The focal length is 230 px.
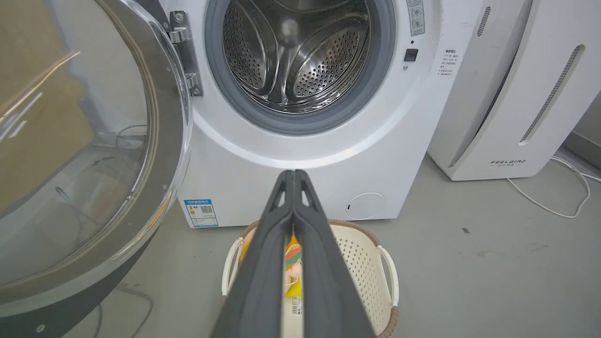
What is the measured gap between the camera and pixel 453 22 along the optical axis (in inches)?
14.95

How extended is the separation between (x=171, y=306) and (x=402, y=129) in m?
0.656

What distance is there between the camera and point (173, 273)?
0.576 m

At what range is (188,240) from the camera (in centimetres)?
65.5

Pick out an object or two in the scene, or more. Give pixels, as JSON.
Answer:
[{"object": "door", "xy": [80, 154]}]

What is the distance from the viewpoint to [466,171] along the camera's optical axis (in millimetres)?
823

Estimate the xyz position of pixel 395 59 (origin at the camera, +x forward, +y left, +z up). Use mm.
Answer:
(431, -188, 197)

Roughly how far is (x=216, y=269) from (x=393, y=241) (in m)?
0.495

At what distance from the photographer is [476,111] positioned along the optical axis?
72.1 centimetres

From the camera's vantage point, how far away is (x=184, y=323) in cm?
48.5

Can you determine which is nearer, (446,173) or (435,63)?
(435,63)

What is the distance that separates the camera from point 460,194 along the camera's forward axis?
2.661 ft

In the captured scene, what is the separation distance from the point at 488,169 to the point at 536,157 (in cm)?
17.8

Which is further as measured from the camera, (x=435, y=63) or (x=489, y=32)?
(x=489, y=32)

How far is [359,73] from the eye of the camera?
46.8 centimetres

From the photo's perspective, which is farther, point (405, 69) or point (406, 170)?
point (406, 170)

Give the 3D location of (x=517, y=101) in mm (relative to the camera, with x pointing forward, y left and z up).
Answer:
(643, -652, 181)

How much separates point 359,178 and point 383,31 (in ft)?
1.071
